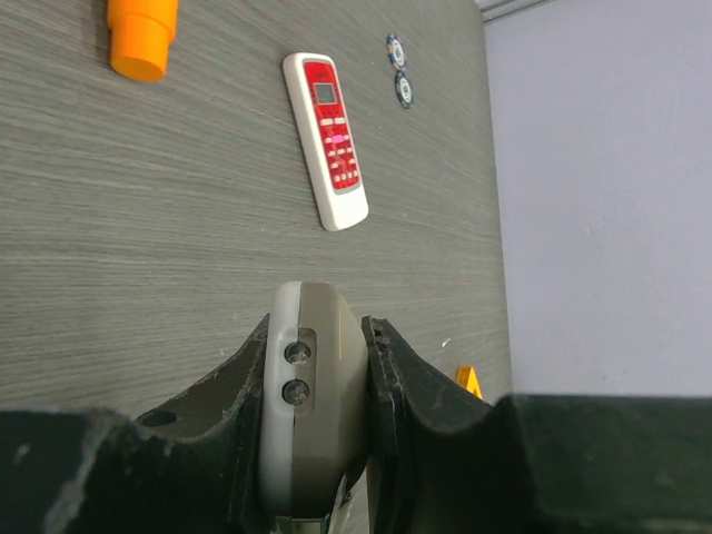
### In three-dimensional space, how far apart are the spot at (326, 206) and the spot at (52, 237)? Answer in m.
0.198 m

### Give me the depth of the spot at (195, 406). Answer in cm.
7.9 cm

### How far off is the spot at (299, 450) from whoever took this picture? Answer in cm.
8.7 cm

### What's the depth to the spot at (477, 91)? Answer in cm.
78.2 cm

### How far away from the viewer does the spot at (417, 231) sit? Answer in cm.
52.8 cm

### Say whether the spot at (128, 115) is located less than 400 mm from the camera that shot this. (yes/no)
Yes

